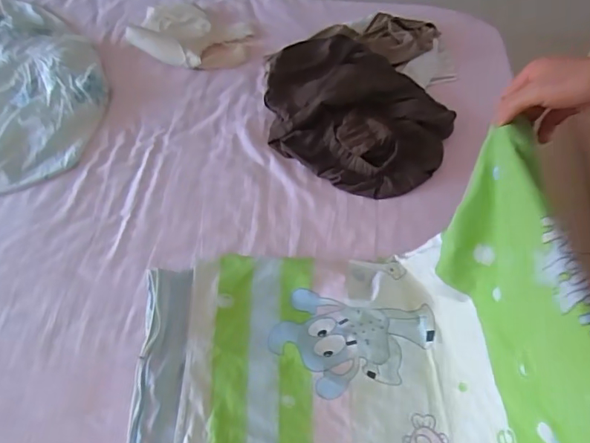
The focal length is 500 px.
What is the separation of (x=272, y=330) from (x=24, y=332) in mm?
390

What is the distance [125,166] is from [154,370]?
1.246ft

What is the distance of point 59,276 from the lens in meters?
0.839

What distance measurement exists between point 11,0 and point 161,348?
86.6 cm

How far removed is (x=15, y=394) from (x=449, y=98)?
2.994 feet

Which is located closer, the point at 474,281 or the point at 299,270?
the point at 474,281

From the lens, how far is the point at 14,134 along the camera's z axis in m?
0.942

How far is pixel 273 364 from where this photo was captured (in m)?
0.760

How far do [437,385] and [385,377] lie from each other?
7.7 cm

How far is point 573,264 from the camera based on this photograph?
1.475ft

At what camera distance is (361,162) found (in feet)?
2.887

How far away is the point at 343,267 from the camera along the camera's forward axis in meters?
0.814

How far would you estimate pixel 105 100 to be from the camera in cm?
97.0

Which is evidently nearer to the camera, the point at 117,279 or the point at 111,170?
the point at 117,279

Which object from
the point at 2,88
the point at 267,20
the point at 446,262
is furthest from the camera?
the point at 267,20

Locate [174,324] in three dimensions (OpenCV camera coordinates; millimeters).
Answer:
(-186, 159, 769)

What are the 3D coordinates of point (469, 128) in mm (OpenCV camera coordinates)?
(339, -181, 963)

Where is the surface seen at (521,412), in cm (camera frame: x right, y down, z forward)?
(27.5, 23.2, 59.4)

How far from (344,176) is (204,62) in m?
0.379

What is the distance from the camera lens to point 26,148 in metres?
0.951

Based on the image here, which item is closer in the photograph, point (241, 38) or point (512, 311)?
point (512, 311)

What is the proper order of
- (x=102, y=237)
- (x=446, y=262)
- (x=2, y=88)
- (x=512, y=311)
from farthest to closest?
(x=2, y=88) > (x=102, y=237) > (x=446, y=262) > (x=512, y=311)

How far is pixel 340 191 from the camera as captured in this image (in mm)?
883
